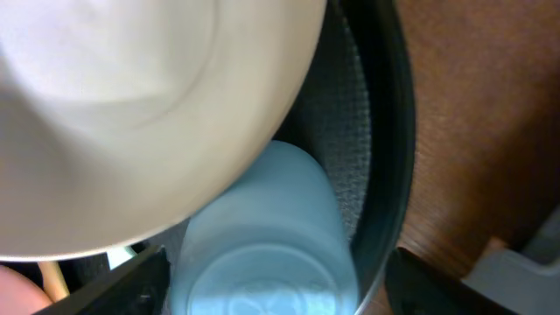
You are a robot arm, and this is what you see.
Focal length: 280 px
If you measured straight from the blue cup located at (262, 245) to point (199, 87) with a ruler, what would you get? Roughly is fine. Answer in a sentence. The Euclidean distance from the blue cup located at (262, 245) to point (199, 87) measures 9 cm.
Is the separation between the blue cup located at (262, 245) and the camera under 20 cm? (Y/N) Y.
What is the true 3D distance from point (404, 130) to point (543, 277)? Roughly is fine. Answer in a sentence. Point (404, 130) and point (543, 277) are 11 cm apart.
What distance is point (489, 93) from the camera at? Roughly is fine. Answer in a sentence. Looking through the camera, point (489, 93) is about 16 cm away.
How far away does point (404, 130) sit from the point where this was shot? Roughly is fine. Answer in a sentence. The depth of point (404, 130) is 14 cm.
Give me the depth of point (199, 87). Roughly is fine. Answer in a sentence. The camera is separated from point (199, 87) by 14 cm.
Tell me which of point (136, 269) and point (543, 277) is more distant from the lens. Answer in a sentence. In this photo, of point (136, 269) and point (543, 277), the more distant one is point (543, 277).
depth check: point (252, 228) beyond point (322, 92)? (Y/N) N.
